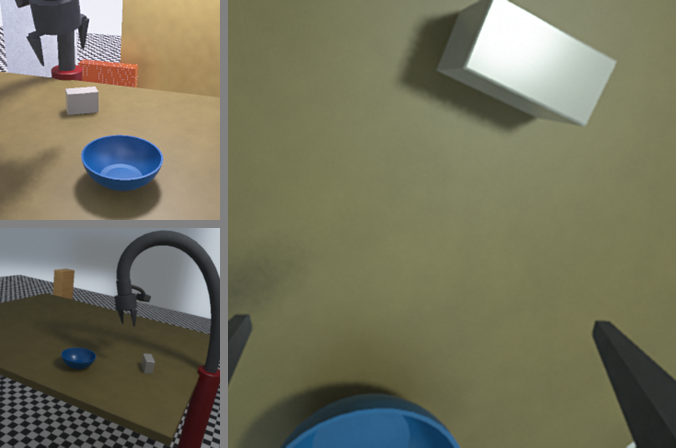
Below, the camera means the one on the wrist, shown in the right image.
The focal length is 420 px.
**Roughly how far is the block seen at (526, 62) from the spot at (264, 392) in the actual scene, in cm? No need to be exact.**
around 25 cm

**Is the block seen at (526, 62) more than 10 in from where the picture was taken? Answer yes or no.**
no

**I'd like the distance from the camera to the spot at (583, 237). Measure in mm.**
around 292 mm

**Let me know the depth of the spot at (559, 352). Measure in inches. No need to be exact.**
around 13 in

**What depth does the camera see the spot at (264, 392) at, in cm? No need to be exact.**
around 26 cm

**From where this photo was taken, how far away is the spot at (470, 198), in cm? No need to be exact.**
around 26 cm

